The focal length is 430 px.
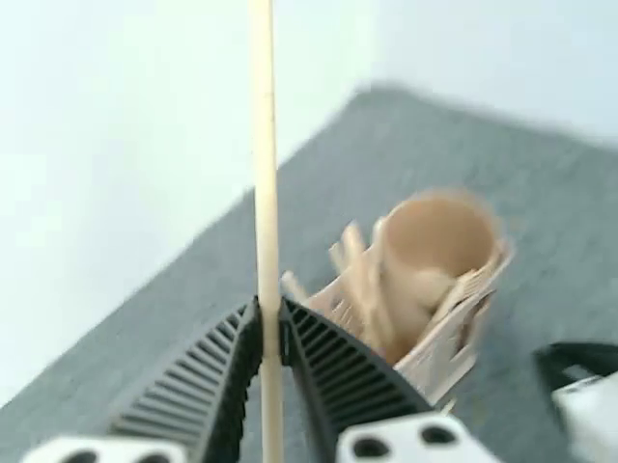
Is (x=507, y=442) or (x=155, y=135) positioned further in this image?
(x=155, y=135)

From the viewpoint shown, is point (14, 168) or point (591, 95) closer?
point (14, 168)

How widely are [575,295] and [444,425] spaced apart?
42.6cm

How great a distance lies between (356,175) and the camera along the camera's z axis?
591 mm

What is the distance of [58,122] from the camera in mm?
375

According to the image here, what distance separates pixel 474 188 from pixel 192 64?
356 mm

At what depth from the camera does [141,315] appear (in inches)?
19.64

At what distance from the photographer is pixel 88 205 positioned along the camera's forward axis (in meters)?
0.426

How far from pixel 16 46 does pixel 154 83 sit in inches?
4.73

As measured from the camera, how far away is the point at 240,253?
0.537 meters

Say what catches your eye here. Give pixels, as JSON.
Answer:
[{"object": "long pale wooden chopstick", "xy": [262, 144]}]

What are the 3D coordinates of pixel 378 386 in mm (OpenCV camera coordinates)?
(15, 31, 90)

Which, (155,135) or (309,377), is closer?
(309,377)

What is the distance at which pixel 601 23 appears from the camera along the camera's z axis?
0.498m

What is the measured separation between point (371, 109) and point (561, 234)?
0.335m

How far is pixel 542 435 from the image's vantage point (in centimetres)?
35.3

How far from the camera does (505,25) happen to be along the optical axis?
1.891 feet

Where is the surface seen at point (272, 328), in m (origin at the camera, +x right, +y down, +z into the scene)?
(-0.010, 0.028, 0.127)
